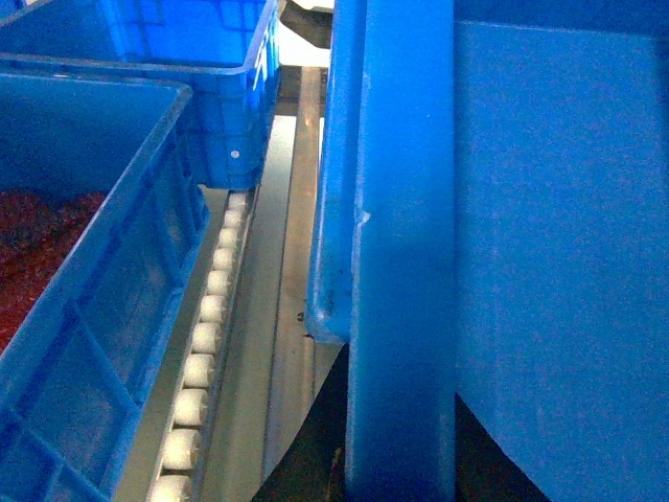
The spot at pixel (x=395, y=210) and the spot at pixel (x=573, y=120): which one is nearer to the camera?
spot at pixel (x=395, y=210)

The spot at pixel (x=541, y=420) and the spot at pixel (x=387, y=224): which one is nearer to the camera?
spot at pixel (x=387, y=224)

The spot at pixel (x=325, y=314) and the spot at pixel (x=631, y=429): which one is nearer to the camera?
spot at pixel (x=325, y=314)

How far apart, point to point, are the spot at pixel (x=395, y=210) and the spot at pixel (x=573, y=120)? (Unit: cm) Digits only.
24.0

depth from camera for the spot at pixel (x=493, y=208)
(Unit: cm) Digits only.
24.2

